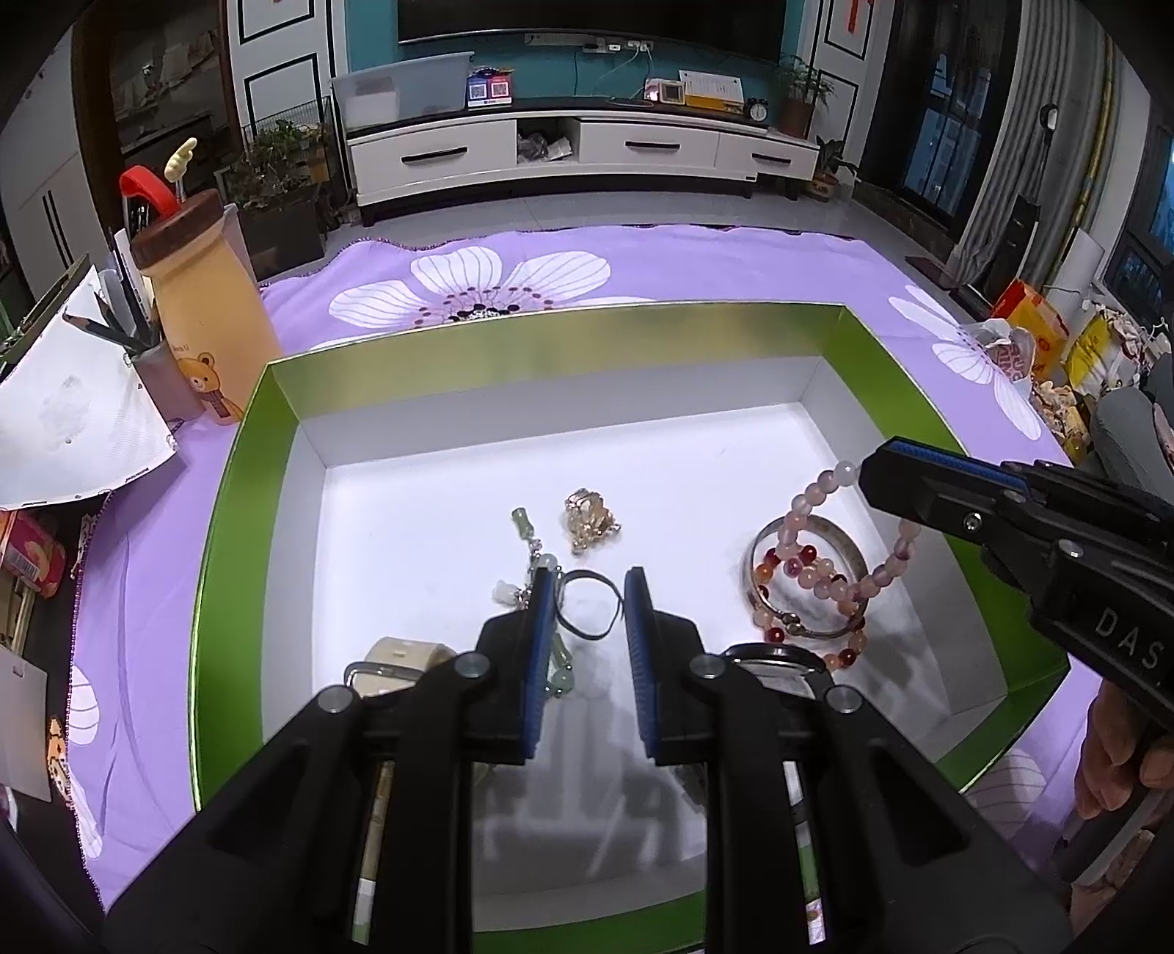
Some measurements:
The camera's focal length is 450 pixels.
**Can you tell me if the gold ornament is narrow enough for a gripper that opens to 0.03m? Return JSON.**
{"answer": true}

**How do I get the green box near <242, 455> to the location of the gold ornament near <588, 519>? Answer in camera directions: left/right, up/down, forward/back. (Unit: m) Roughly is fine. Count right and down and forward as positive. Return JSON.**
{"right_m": 0.12, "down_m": 0.03, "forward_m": 0.06}

